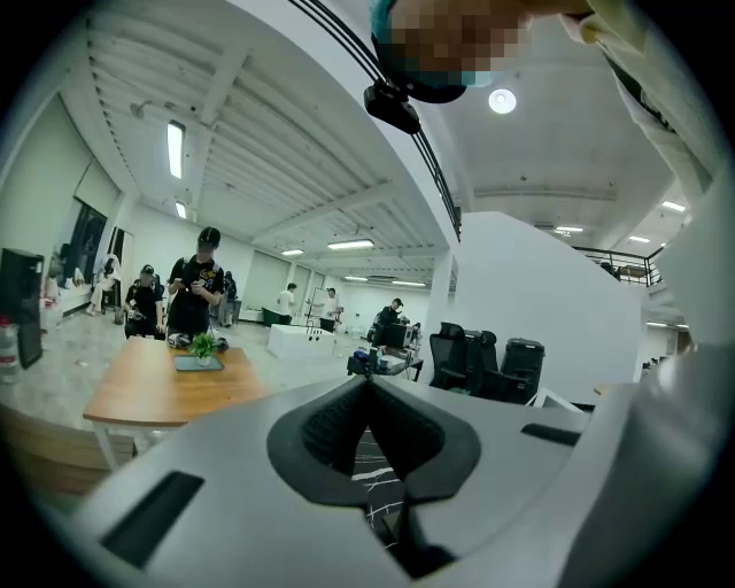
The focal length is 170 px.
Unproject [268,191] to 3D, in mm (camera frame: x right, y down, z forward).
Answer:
(-1635, -1698, 2343)

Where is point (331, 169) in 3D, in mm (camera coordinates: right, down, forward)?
(-445, -1503, 1778)

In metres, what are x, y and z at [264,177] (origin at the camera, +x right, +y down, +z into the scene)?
(-1.499, -1.704, 1.997)

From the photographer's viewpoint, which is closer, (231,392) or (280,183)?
(231,392)

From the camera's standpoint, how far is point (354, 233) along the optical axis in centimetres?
349.1

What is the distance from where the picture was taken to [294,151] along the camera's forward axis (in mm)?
1508

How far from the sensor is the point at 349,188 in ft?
6.95

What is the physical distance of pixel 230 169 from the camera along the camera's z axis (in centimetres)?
177.5

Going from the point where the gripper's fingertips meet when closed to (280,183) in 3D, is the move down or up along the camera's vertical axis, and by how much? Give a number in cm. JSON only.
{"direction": "up", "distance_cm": 170.1}

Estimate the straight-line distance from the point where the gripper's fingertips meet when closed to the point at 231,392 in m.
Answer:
1.16

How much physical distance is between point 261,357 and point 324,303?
2.33m

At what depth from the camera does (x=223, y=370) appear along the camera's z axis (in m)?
0.95

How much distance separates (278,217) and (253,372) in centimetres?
333.6

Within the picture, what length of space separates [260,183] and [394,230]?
2.38 m

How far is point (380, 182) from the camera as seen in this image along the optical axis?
6.174ft

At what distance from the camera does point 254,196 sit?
99.95 inches

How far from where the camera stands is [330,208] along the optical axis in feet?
8.26

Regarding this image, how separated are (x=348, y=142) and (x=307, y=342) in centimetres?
366.9

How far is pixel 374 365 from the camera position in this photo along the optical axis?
1.68 meters

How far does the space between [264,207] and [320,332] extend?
3.03 m

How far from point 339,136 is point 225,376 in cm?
218.8
